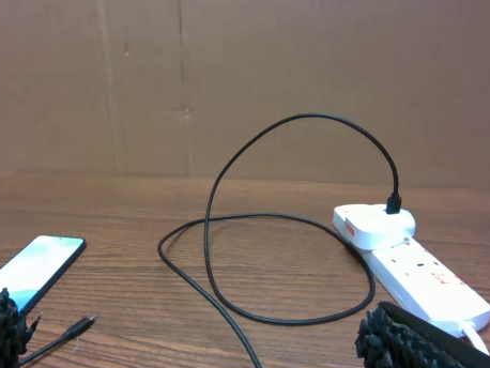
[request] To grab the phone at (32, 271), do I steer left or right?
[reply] Left
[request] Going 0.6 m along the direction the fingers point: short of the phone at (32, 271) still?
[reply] No
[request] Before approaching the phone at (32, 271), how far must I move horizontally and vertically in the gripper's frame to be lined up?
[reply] Left 0.200 m; down 0.182 m
